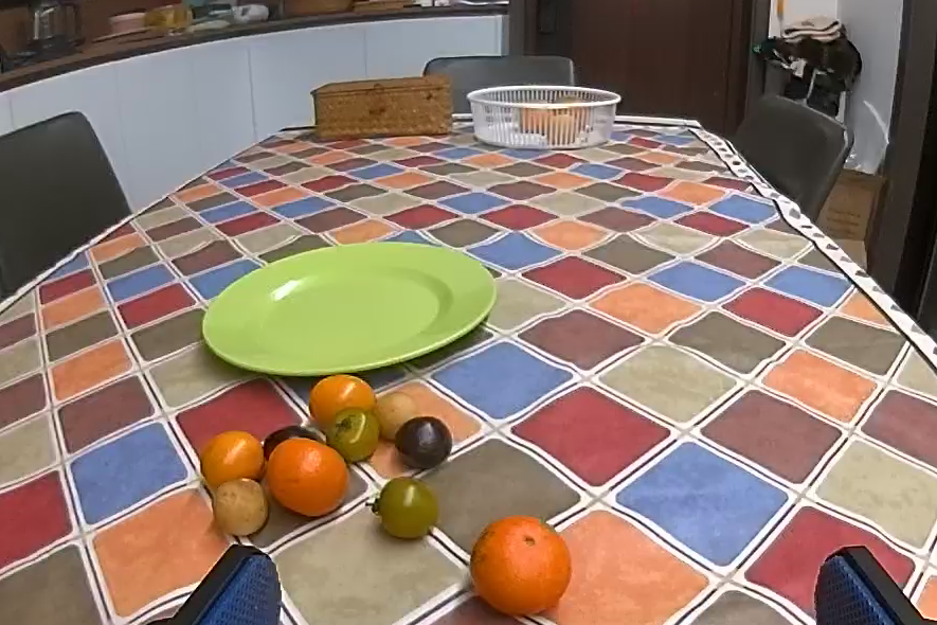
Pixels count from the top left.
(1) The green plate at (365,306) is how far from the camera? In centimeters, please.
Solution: Around 48.5 cm
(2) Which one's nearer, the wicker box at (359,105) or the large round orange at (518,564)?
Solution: The large round orange
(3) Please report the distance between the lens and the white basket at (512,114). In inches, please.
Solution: Around 39.0 in
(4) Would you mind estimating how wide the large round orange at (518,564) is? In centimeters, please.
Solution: Around 3.9 cm
